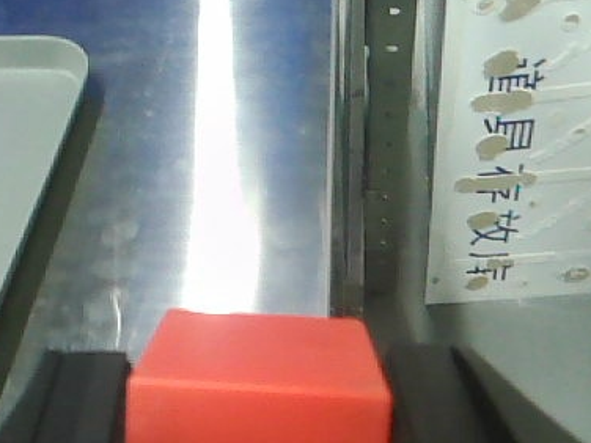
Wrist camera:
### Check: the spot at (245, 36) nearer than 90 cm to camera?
Yep.

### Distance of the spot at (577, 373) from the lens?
It's 1.114 m away.

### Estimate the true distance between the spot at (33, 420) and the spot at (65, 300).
0.219 m or so.

